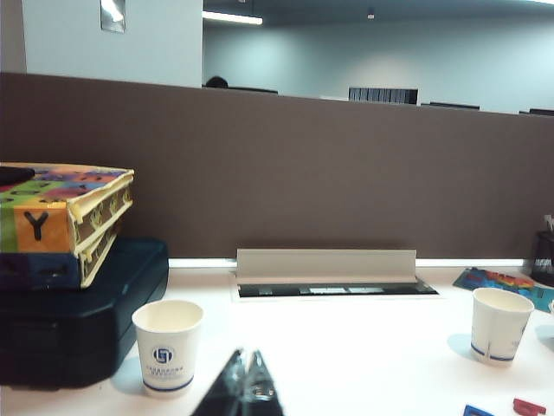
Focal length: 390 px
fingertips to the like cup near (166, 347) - 33.7 centimetres
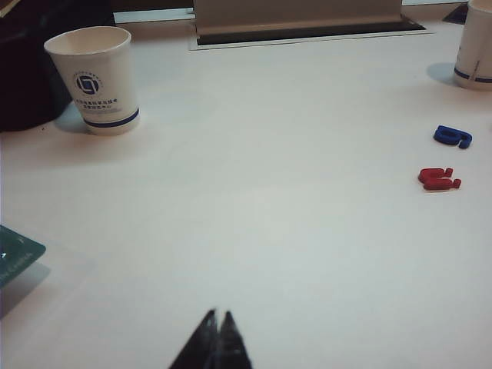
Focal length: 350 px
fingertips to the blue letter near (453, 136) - 32.4 centimetres
